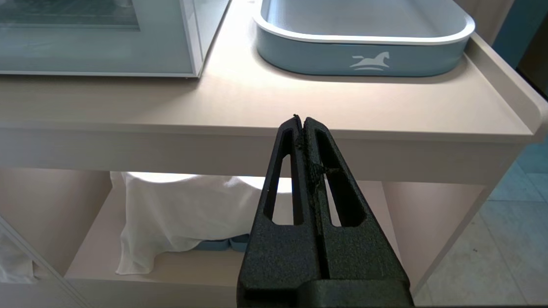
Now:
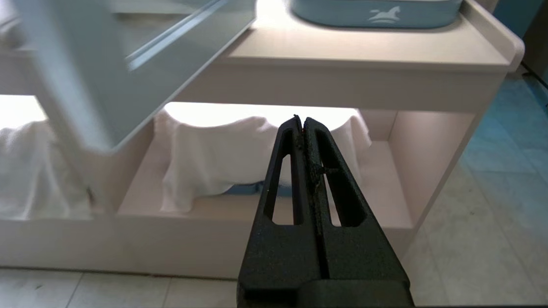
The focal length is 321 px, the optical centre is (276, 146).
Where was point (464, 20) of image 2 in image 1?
[470, 63]
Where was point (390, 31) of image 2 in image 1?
[379, 81]
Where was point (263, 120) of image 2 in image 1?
hidden
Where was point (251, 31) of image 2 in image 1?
[202, 82]
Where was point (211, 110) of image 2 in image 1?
hidden
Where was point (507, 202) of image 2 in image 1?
[513, 236]
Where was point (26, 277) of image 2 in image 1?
out of view
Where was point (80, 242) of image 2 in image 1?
[29, 302]
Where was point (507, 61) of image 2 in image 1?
[531, 130]
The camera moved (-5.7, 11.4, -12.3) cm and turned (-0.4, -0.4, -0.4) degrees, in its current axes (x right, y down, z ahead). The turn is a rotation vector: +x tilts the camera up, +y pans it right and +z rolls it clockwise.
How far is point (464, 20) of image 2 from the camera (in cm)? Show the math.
Match in image 1: (470, 63)
Lens distortion: small
Corrected for the turn = (470, 63) rotated by (0.4, 0.4, 0.4) degrees = (474, 62)
Parallax in y = 62 - 20 = 42 px
Pixels from centre = 62 - 146 = -84 px
Depth = (focal length * move down - pixels from centre * move ahead) / parallax = (321 * 11.4 - (-84) * (-12.3)) / 42 = (3659.4 - 1033.2) / 42 = 2626.2 / 42 = 62.5 cm
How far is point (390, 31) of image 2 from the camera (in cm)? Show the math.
Match in image 1: (379, 81)
Lens distortion: small
Corrected for the turn = (379, 81) rotated by (0.4, 0.4, 0.4) degrees = (382, 79)
Parallax in y = 79 - 31 = 48 px
Pixels from centre = 79 - 146 = -67 px
Depth = (focal length * move down - pixels from centre * move ahead) / parallax = (321 * 11.4 - (-67) * (-12.3)) / 48 = (3659.4 - 824.1) / 48 = 2835.3 / 48 = 59.1 cm
